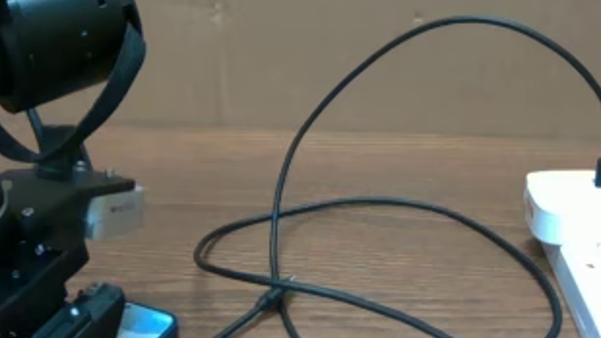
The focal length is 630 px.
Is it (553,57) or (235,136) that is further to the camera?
(235,136)

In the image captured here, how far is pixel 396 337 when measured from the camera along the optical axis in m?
0.369

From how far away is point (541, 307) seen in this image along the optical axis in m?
0.387

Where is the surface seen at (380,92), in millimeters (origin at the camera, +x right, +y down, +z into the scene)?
(79, -75, 616)

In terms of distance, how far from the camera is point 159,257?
448 millimetres

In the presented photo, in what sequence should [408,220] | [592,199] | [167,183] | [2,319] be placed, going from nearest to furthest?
1. [2,319]
2. [592,199]
3. [408,220]
4. [167,183]

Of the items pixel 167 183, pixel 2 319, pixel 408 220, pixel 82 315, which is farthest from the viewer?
pixel 167 183

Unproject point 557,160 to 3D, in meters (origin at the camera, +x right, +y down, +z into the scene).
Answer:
(0.231, -0.008, 0.565)

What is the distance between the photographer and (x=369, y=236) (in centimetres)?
46.3

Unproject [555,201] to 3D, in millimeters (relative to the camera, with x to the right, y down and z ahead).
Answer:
(165, 20, 406)

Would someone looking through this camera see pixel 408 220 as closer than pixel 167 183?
Yes

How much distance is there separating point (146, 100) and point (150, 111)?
0.043 feet

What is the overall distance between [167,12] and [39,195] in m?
0.358

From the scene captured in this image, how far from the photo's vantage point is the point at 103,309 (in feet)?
0.934

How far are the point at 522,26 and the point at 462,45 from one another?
55 mm

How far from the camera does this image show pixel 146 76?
646 millimetres

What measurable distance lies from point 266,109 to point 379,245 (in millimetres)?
239

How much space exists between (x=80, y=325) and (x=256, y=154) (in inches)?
13.21

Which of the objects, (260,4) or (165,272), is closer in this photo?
(165,272)

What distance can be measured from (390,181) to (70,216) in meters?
0.307

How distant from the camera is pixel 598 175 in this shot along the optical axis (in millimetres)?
419

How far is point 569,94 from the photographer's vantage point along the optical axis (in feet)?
1.929

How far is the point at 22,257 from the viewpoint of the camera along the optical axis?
271 millimetres
